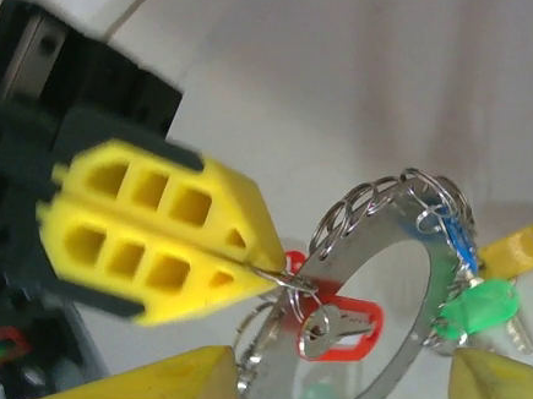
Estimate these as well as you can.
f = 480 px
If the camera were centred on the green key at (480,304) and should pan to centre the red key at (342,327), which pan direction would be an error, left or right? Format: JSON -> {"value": "right"}
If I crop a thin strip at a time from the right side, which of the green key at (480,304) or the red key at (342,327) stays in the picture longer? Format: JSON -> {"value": "the red key"}
